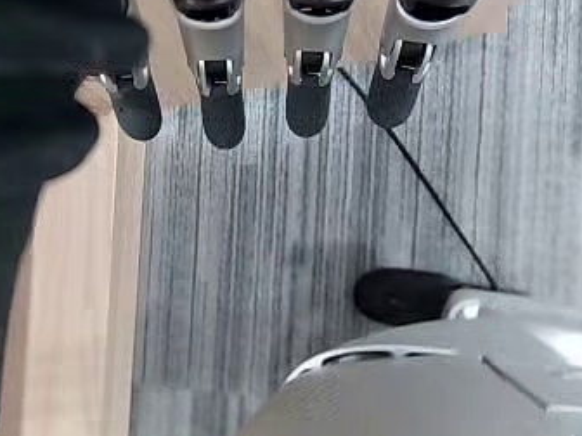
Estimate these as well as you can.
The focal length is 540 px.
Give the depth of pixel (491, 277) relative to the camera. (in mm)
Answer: 623 mm
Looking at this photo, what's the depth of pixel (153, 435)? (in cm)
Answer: 66.6 cm
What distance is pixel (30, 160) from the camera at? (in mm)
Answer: 53 mm
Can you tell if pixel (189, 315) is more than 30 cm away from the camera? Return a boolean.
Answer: true
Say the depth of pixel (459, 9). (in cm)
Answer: 13.9 cm
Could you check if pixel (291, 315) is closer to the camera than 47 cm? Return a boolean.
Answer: false
